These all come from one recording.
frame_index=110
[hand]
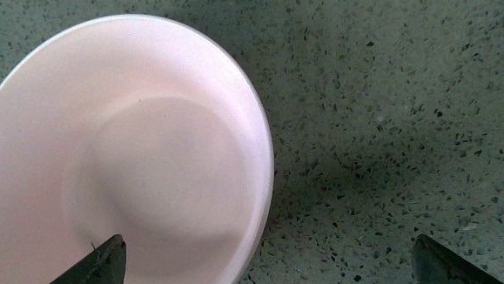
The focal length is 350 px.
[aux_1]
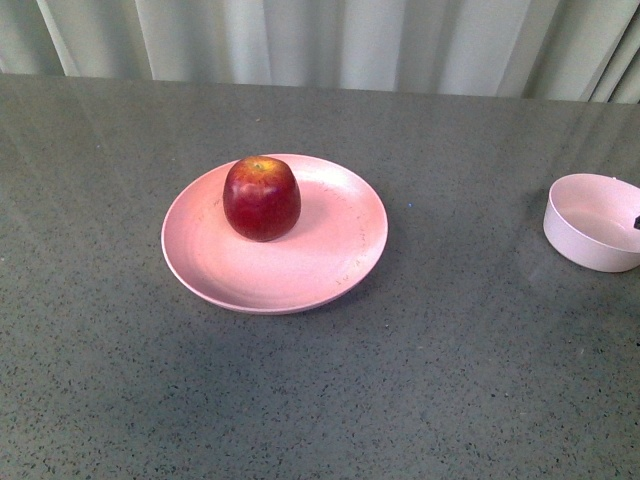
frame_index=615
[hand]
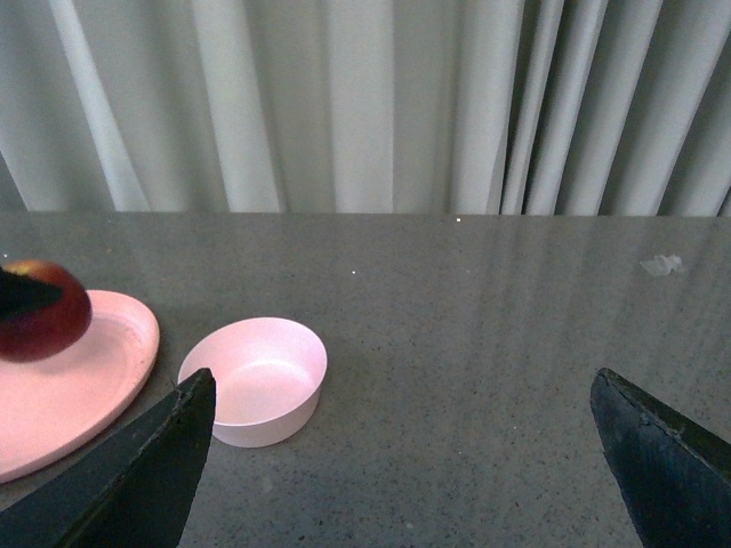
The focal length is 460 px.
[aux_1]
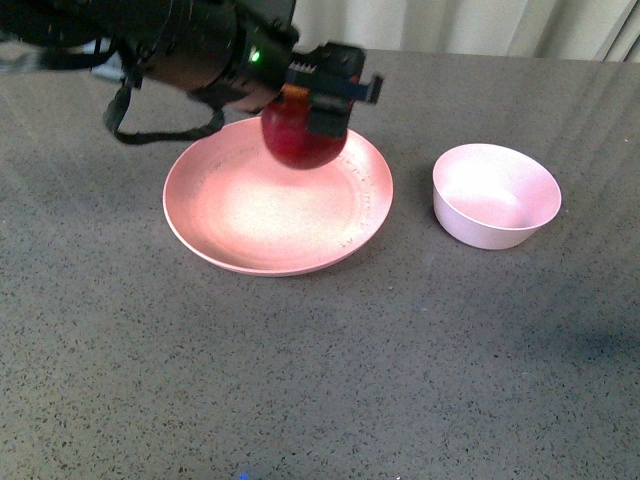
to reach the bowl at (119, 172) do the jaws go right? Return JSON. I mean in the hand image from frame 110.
{"estimate": false}
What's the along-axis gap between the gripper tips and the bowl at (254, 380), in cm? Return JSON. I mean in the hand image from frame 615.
{"estimate_cm": 23.8}
